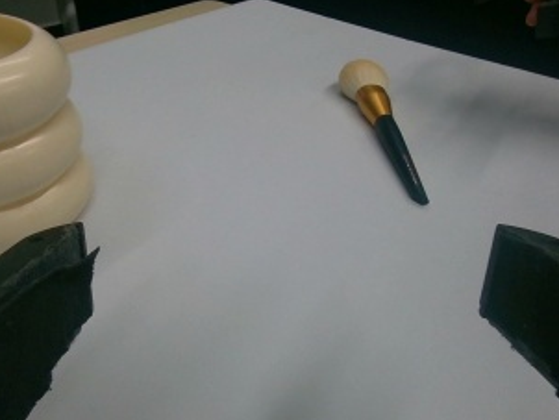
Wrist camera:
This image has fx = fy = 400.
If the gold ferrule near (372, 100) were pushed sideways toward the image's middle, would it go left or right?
left
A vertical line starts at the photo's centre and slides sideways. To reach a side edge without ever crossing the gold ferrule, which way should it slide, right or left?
left
